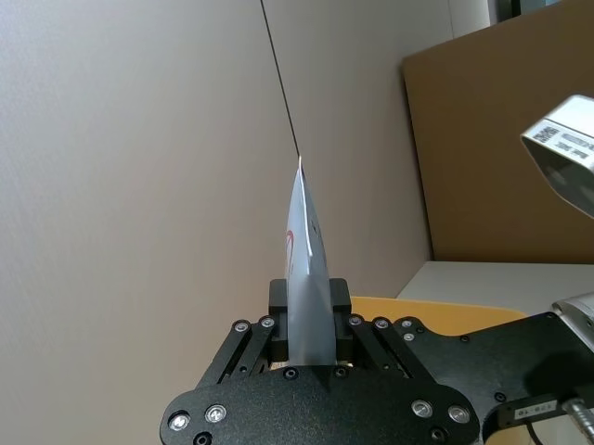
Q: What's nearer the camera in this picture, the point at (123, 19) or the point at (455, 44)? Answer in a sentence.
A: Of the point at (455, 44) and the point at (123, 19), the one nearer the lens is the point at (123, 19).
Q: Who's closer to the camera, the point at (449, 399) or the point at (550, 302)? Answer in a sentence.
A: In the depth comparison of the point at (449, 399) and the point at (550, 302), the closer one is the point at (449, 399).
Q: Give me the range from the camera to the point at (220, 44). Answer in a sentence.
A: The range from the camera to the point at (220, 44) is 17.9 in.
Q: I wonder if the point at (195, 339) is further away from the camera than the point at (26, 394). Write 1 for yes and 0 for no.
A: 1
